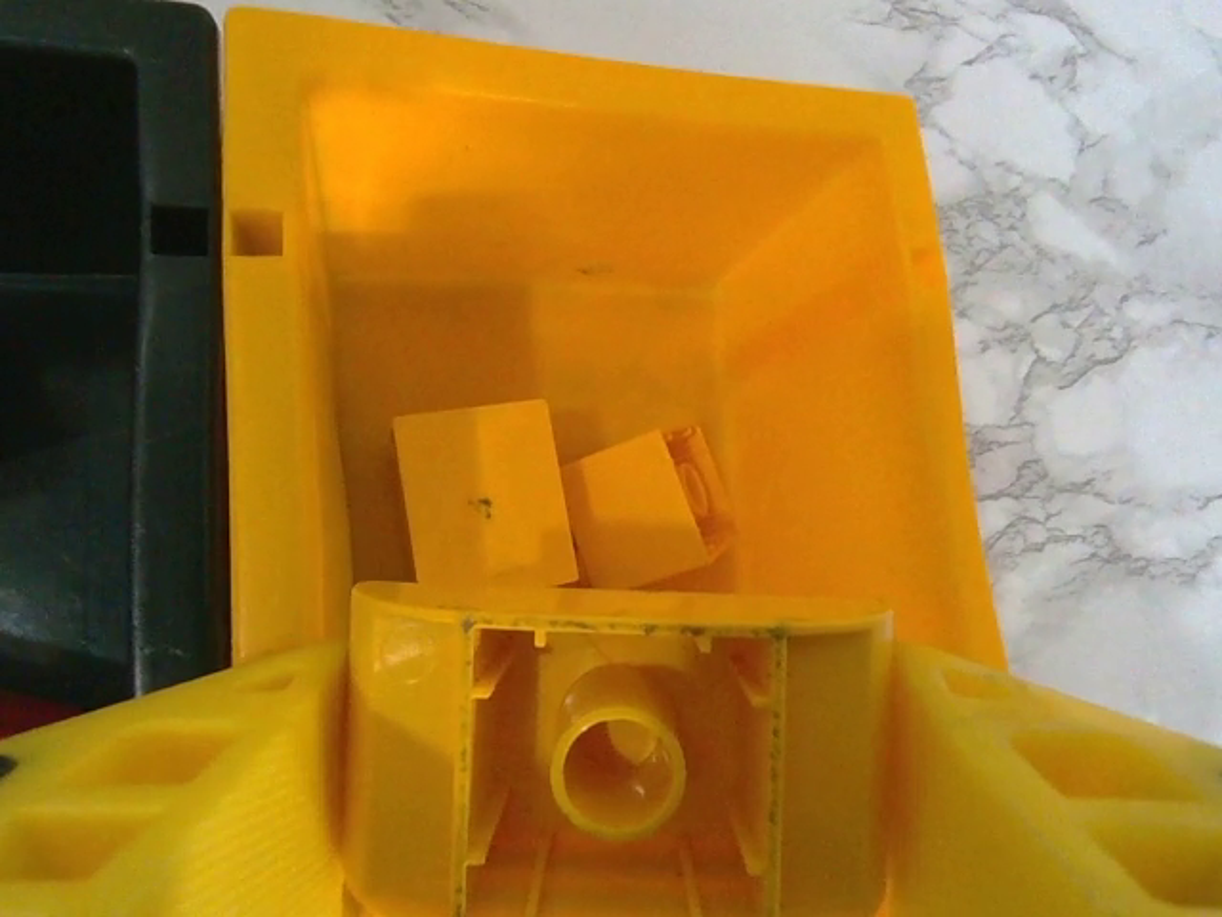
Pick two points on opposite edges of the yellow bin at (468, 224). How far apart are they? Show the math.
Actual size ≈ 11.9 cm
Edges: (226, 334), (952, 339)
Size in the image = sqrt((952 - 226)^2 + (339 - 334)^2) = 726 px
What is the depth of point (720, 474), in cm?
20.0
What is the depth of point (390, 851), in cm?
7.5
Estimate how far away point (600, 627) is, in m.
0.076
